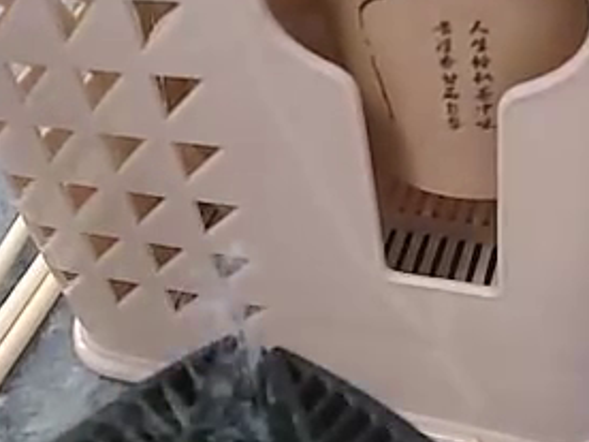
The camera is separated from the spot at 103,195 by 8.0in.
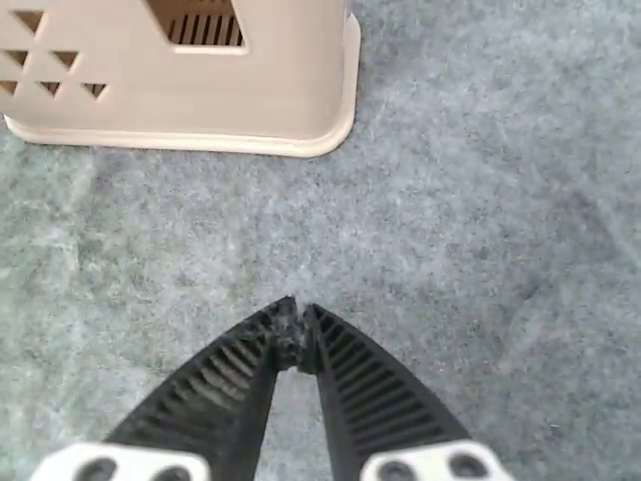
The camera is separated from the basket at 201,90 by 5.7in.
